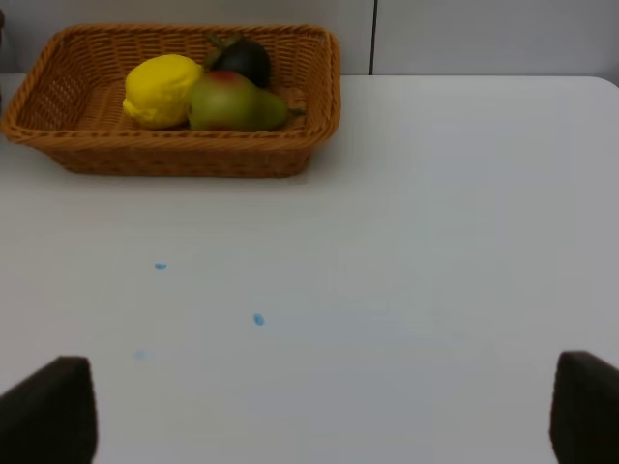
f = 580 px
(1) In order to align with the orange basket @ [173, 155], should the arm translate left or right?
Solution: left
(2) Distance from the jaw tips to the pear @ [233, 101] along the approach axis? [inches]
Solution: 16.4 inches
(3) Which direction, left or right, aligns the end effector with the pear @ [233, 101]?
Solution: left
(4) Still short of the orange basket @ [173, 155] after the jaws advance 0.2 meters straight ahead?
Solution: yep
